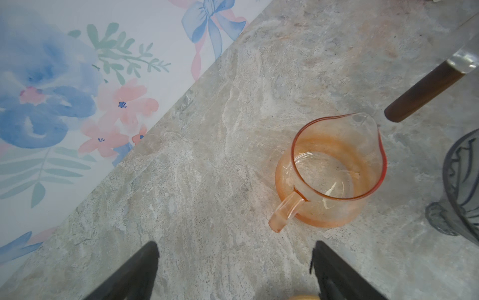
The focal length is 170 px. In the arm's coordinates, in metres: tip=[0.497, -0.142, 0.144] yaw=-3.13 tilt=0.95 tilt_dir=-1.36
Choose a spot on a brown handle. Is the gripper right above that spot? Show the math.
Brown handle: pixel (406, 101)
Where the gripper would land: (263, 246)
Error right in the image ≈ 0.176 m
Error up in the image ≈ 0.133 m
Image right, in the arm's axes = (cos(yaw), sin(yaw)) = (cos(-3.13), sin(-3.13)) = (-1.000, -0.012)
Image up, in the arm's axes = (-sin(yaw), cos(yaw)) = (0.012, -1.000)
Move = error right · image right + error up · image up = 0.176 · (-1.000, -0.012) + 0.133 · (0.012, -1.000) = (-0.174, -0.135) m
New position = tip + move = (0.497, -0.142) + (-0.174, -0.135) = (0.323, -0.277) m
Length of the move = √((-0.174)² + (-0.135)²) = 0.220 m
Lined up (within 0.02 m)? 0.220 ≥ 0.02, so no
